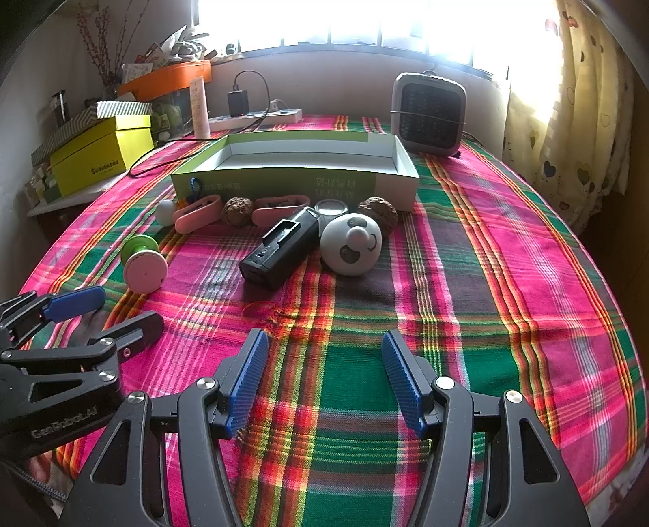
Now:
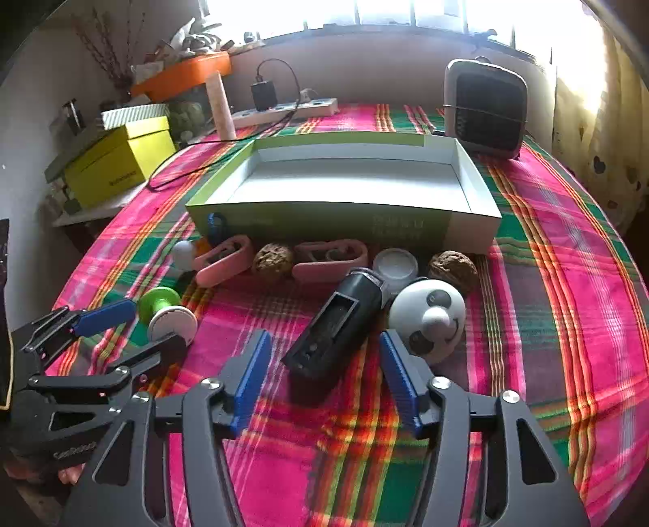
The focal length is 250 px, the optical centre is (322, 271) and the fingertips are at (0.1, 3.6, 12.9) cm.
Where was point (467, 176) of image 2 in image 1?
[400, 160]
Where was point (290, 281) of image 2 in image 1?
[250, 226]
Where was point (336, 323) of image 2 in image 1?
[282, 236]
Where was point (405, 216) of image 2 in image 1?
[340, 177]
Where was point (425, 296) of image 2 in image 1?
[347, 220]
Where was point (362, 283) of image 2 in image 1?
[304, 214]
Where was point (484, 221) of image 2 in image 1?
[405, 181]
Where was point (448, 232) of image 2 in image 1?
[375, 191]
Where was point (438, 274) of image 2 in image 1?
[363, 212]
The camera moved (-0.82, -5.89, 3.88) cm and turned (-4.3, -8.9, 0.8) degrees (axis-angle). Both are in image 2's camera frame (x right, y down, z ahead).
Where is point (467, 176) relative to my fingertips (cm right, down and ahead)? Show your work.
Same point in image 1: (400, 160)
Lens distortion: large, but it mostly cancels out here
Without the rotation = (400, 160) rotated by (4.3, 8.9, -0.8) degrees = (447, 127)
Disparity in y = 127 - 176 = -49 px
Pixels from centre = 127 - 271 = -144 px
Depth = (focal length × move down - pixels from centre × move ahead) / disparity = (250 × (-5.89) - (-144) × 3.88) / (-49) = (-1472.5 - (-558.72)) / (-49) = -913.78 / (-49) = 18.6 cm
Right of the camera ≈ 13.1 cm
Down from the camera ≈ -8.6 cm
From the fingertips = (right, down, depth) - fingertips = (13.1, -8.6, 18.6) - (0.1, 3.6, 12.9) = (13.0, -12.2, 5.7) cm
Between the fingers? no
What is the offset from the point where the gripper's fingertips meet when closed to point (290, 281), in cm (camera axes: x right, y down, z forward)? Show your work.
Same point in image 1: (250, 226)
Lens distortion: small
Without the rotation = (250, 226) rotated by (4.3, 8.9, -0.8) degrees = (289, 209)
Disparity in y = 209 - 281 = -72 px
Pixels from centre = 209 - 271 = -62 px
Depth = (focal length × move down - pixels from centre × move ahead) / disparity = (250 × (-5.89) - (-62) × 3.88) / (-72) = (-1472.5 - (-240.56)) / (-72) = -1231.94 / (-72) = 17.1 cm
Right of the camera = (x - centre x) × depth / focal length = (290 - 322) × 17.1 / 250 = -2.2 cm
Down from the camera = (y - centre y) × depth / focal length = (281 - 271) × 17.1 / 250 = 0.7 cm
From the fingertips = (right, down, depth) - fingertips = (-2.2, 0.7, 17.1) - (0.1, 3.6, 12.9) = (-2.3, -2.9, 4.2) cm
Between the fingers? no
